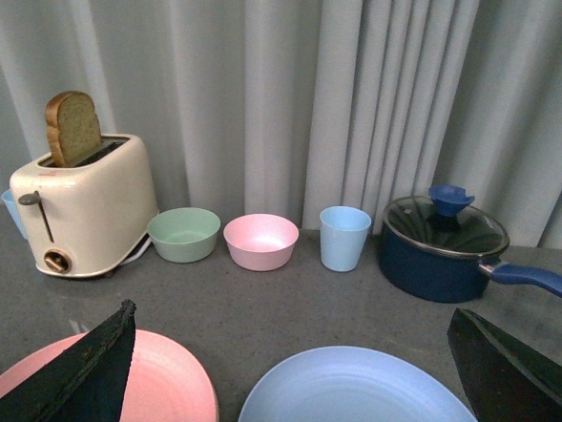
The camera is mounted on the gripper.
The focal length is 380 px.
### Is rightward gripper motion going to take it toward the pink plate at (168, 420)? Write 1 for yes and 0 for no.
0

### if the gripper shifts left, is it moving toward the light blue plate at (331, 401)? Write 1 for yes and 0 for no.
0

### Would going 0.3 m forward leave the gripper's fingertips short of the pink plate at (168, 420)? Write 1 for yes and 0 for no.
0

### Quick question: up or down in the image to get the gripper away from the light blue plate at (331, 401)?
up

